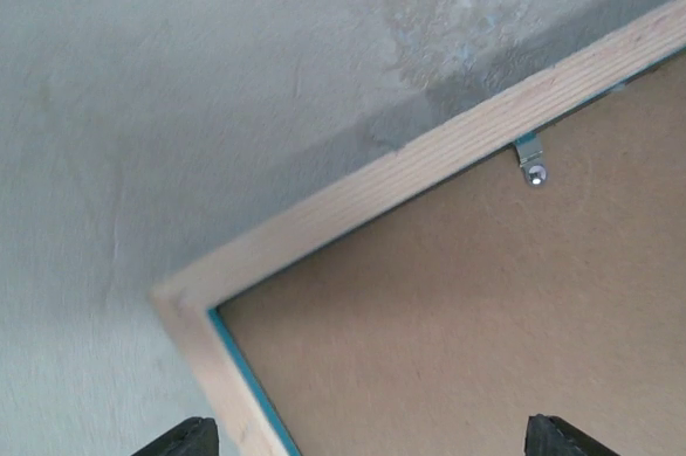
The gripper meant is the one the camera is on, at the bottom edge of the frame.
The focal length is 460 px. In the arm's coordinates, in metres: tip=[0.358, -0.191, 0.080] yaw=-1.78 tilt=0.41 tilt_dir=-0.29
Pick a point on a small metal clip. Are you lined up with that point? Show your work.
Small metal clip: pixel (527, 145)
Spot straight below the gripper: (366, 375)
Gap right in the picture ≈ 0.054 m
Gap up in the picture ≈ 0.077 m
Picture right, in the arm's axes = (cos(yaw), sin(yaw)) = (cos(-1.78), sin(-1.78)) = (-0.208, -0.978)
Picture up, in the arm's axes = (-sin(yaw), cos(yaw)) = (0.978, -0.208)
Move = gap right × picture right + gap up × picture up = 0.054 × (-0.208, -0.978) + 0.077 × (0.978, -0.208) = (0.064, -0.069) m
Goal = tip + move = (0.358, -0.191) + (0.064, -0.069) = (0.422, -0.260) m
Length of the move = √(0.064² + (-0.069)²) = 0.094 m
Lined up (within 0.02 m)? 0.094 ≥ 0.02, so no
